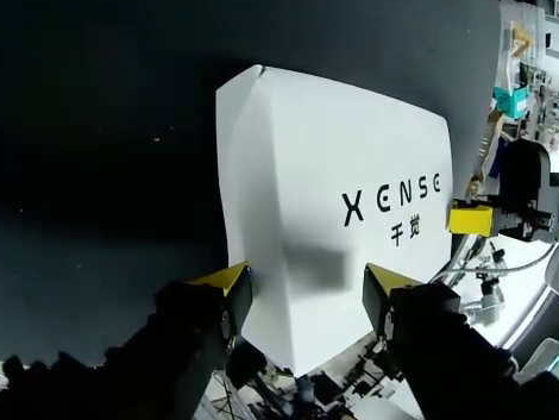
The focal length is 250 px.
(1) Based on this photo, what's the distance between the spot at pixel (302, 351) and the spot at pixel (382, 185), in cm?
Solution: 9.4 centimetres.
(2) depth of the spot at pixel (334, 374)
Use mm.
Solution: 3786 millimetres.
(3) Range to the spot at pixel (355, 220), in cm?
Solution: 11.4 centimetres.
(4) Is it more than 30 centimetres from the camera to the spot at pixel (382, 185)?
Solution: No.
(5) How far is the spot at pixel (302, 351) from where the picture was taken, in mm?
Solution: 104 millimetres.
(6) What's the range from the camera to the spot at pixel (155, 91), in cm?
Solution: 9.7 centimetres.
